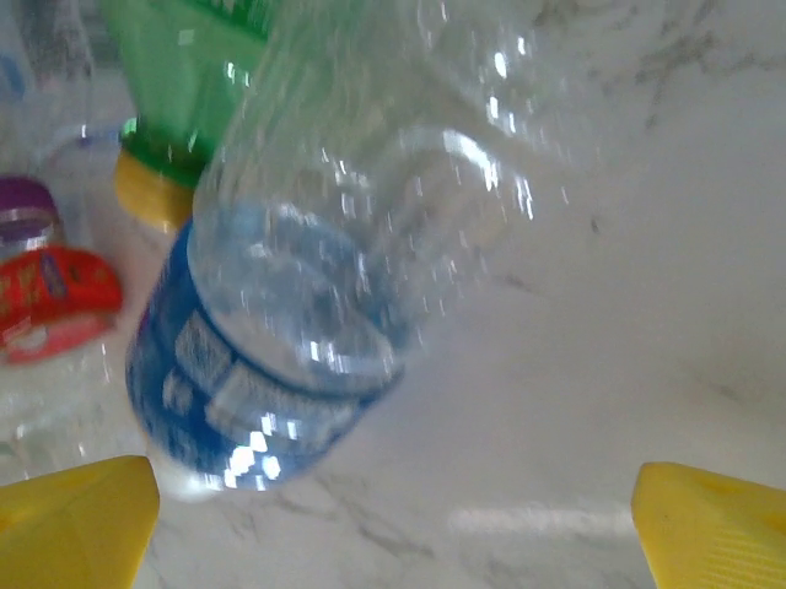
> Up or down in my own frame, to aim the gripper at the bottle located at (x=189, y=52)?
up
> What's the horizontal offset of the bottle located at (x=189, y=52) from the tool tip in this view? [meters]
0.043 meters to the left
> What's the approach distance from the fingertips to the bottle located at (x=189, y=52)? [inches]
1.7 inches
